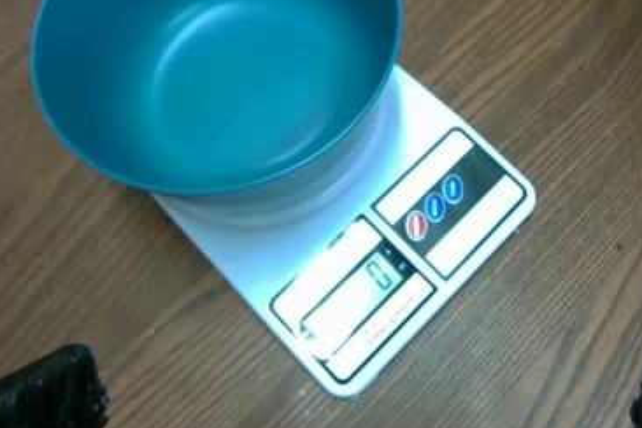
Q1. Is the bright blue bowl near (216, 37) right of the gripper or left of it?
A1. Easy: left.

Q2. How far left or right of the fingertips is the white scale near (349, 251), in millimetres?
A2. Should be 16mm left.

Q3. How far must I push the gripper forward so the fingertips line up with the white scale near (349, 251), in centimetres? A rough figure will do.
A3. About 18cm along the axis.

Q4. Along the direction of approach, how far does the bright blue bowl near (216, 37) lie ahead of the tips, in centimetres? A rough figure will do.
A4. Still 25cm.

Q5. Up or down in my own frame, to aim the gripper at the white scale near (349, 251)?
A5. Move down.

